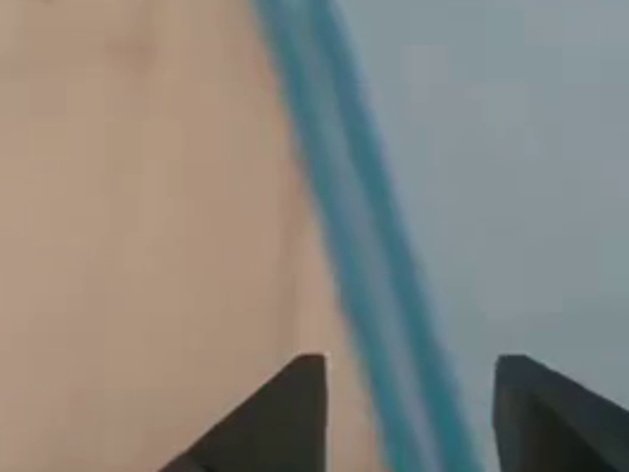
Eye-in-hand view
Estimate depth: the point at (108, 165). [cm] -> 19 cm.
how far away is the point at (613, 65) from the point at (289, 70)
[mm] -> 80 mm.
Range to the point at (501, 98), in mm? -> 188 mm.
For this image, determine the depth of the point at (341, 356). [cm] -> 17 cm.
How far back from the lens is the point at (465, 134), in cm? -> 19 cm.
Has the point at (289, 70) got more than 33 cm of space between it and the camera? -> No.
